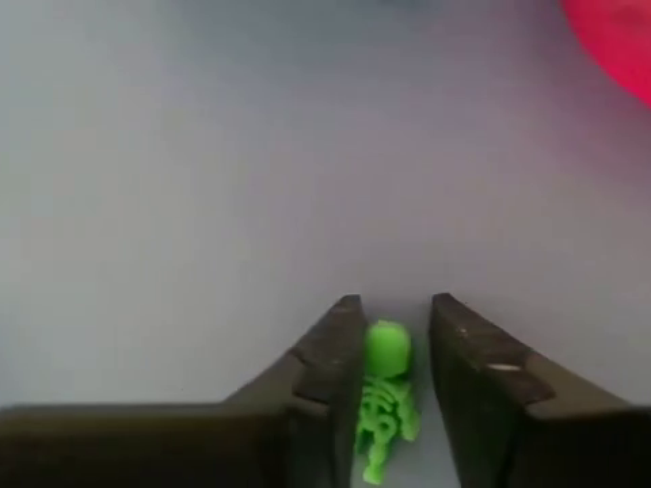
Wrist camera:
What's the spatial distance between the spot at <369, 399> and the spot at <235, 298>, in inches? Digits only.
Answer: 1.4
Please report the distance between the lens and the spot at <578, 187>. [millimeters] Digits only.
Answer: 86
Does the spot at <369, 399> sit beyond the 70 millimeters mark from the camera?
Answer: yes
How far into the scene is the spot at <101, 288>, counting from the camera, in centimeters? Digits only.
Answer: 10.3
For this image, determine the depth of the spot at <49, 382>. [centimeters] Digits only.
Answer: 10.3
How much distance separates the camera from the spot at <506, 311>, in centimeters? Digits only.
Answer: 8.8
